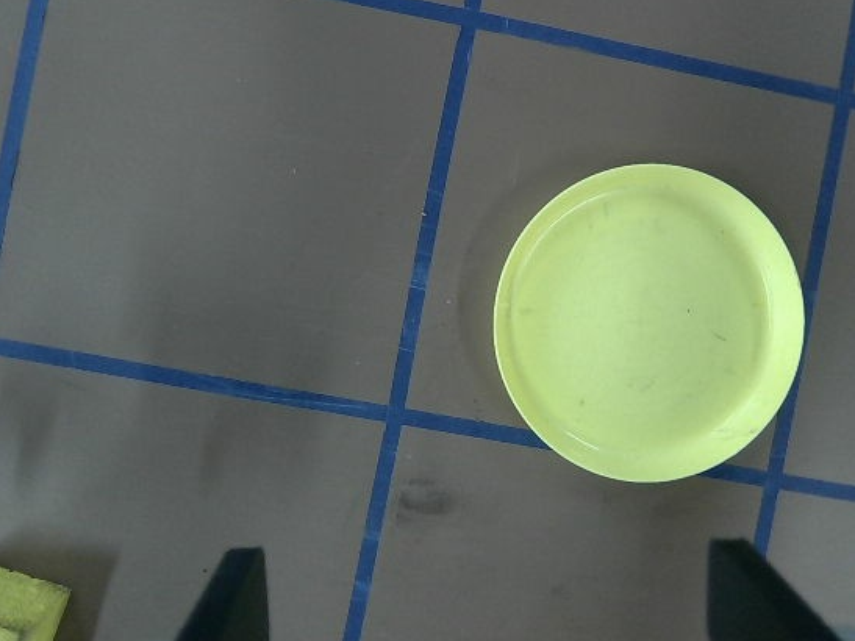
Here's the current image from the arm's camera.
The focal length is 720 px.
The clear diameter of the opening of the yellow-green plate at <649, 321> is 17.2 centimeters.
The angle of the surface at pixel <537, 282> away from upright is 87°.
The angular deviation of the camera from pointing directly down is 6°.
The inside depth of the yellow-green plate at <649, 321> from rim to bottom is 1.2 centimeters.
